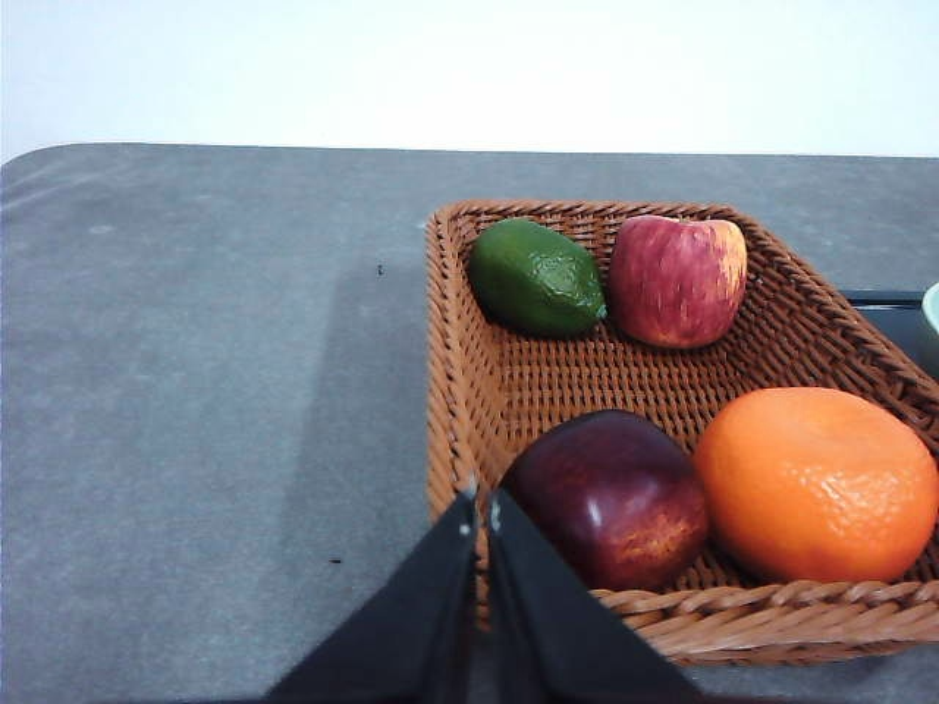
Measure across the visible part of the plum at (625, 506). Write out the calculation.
Actual span ~ 5.7 cm
Edges: (557, 427), (680, 571)
Apparent span = sqrt((680 - 557)**2 + (571 - 427)**2) = 189 px
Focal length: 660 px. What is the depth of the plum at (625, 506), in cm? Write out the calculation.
Depth = focal length * actual span / apparent span = 660 * 5.7 / 189 = 19.9 cm
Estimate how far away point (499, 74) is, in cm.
65.9
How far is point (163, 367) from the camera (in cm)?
35.6
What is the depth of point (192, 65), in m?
0.632
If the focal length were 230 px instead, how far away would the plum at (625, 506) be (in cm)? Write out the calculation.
Depth = focal length * actual span / apparent span = 230 * 5.7 / 189 = 6.9 cm
